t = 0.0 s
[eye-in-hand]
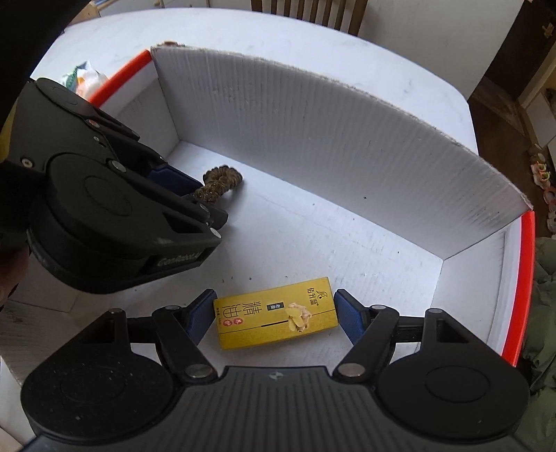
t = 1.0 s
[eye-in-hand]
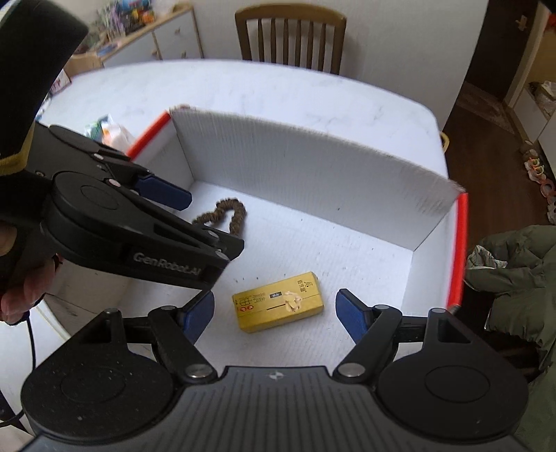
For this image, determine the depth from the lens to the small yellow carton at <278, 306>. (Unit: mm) 202 mm
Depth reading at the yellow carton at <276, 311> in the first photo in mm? 129 mm
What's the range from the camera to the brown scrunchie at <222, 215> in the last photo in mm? 278 mm
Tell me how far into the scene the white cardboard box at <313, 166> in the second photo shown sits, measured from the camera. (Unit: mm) 219 mm
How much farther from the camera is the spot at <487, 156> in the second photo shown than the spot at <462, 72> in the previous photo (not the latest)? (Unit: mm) 609 mm
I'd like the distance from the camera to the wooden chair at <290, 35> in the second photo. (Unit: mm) 851 mm
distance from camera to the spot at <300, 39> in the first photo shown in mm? 313 mm
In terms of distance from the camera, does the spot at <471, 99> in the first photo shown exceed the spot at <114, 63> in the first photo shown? yes
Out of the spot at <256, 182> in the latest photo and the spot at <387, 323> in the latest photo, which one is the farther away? the spot at <256, 182> in the latest photo
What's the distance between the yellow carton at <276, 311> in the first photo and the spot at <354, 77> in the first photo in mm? 300 mm
